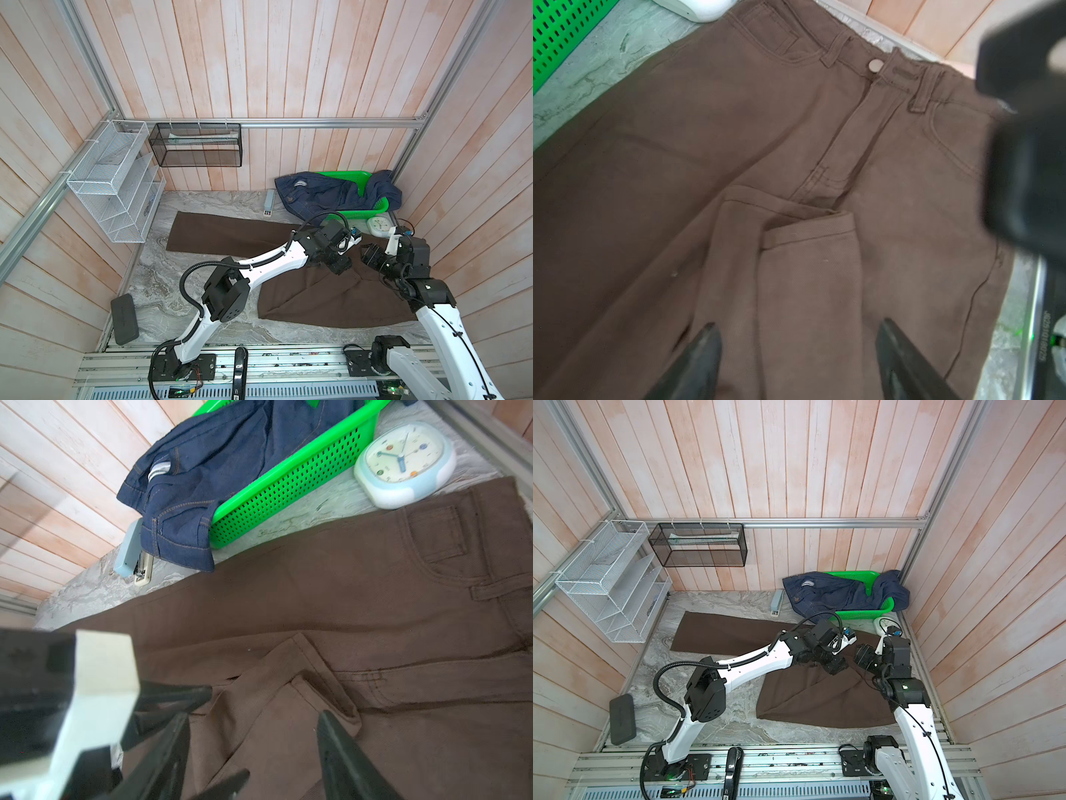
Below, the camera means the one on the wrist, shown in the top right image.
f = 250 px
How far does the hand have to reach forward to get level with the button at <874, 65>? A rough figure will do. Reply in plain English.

Moving straight along its axis, the tool tip reaches the level of the button at <874, 65> after 251mm.

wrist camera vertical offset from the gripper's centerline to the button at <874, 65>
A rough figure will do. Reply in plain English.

The vertical component of the button at <874, 65>'s offset from the gripper axis, in the wrist image, is 80mm up.

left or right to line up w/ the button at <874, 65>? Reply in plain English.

With respect to the fingers, the button at <874, 65> is located on the right.

